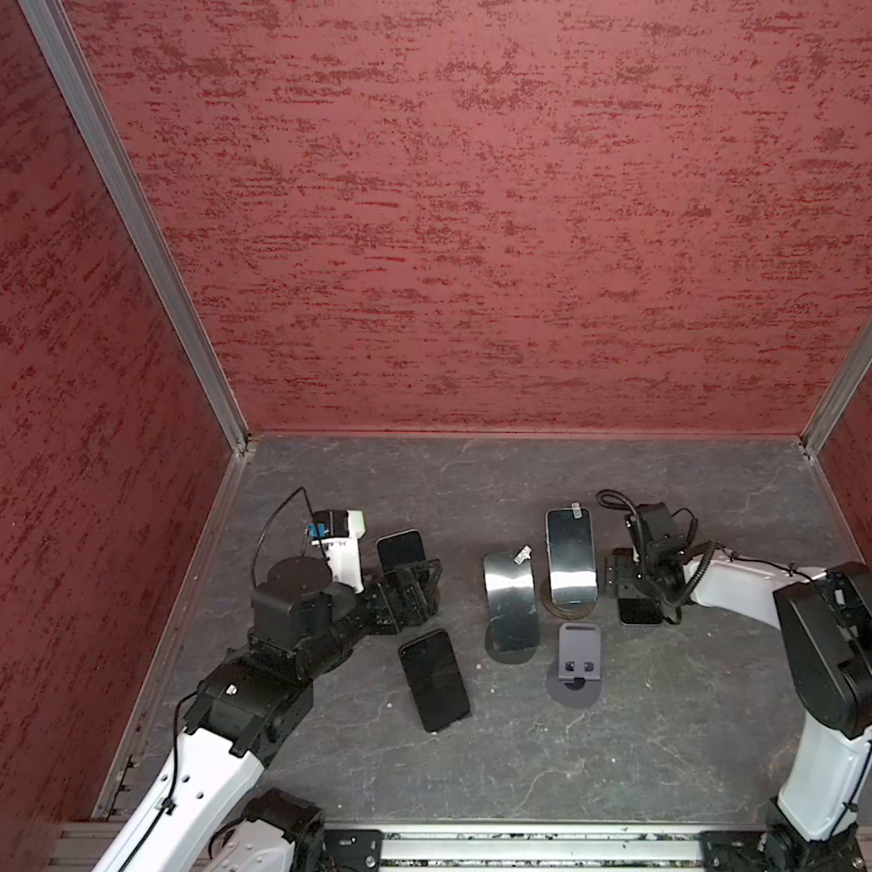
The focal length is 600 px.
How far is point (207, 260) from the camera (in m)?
0.969
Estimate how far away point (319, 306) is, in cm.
103.3
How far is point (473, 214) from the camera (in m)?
0.896
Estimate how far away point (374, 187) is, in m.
0.870
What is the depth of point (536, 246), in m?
0.937
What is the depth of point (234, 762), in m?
0.481
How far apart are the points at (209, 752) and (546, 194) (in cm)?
81.2
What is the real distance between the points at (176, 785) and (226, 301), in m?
0.823
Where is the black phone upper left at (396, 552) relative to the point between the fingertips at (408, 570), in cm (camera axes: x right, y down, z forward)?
-4.5, -0.5, 17.1
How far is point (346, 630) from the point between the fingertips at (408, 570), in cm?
14.3
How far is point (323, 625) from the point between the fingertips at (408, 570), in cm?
18.7
